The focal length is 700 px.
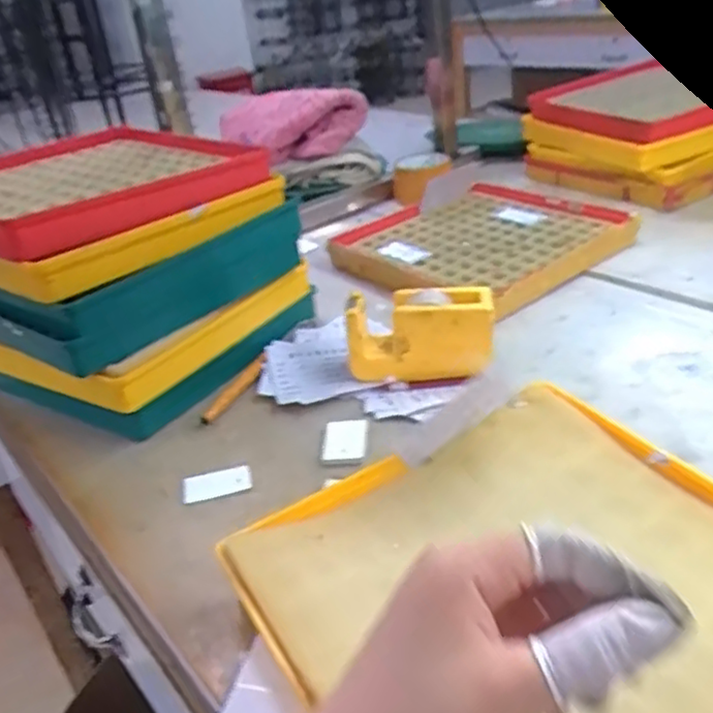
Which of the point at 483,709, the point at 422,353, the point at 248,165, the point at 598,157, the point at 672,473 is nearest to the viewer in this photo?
the point at 483,709

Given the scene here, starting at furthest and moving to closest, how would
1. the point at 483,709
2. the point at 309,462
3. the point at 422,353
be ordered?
the point at 422,353
the point at 309,462
the point at 483,709

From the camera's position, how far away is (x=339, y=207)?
3.575 feet

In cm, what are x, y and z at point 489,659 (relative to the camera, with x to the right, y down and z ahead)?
(4.0, 9.1, 21.0)

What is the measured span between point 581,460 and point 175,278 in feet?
1.166

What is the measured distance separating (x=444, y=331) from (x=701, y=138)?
554 millimetres

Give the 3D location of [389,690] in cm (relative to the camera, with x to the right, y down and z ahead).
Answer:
(1.0, 10.4, 21.7)

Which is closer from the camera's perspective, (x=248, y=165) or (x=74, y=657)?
(x=248, y=165)

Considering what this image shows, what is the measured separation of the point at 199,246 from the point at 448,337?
0.234 m

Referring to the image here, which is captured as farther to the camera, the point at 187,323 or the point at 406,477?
the point at 187,323

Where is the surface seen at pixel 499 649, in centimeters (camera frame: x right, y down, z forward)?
(4.3, 8.9, 21.1)

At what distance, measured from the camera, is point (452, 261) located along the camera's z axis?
2.716ft

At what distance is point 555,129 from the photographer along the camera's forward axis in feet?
3.570

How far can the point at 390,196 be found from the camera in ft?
3.702

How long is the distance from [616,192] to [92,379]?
766 mm

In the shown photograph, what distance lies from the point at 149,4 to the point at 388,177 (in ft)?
1.407

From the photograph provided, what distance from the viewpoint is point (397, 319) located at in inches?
23.97

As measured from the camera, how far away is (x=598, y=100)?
107.2 centimetres

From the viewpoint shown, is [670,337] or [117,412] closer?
[117,412]

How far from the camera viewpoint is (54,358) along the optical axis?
58.2 cm

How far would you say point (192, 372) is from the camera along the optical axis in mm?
627

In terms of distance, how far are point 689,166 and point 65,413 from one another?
0.826 metres

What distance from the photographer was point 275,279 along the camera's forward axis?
71.0 cm
